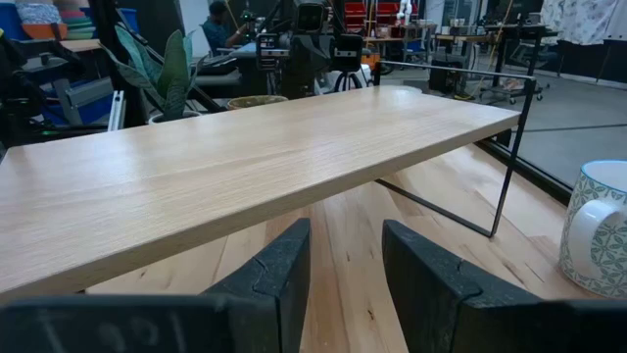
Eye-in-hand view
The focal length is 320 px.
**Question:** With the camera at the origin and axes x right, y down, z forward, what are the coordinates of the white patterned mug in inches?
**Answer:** (9.9, 2.5, 11.2)

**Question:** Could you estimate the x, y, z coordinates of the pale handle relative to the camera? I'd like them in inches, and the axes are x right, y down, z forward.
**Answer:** (9.8, 1.2, 11.0)

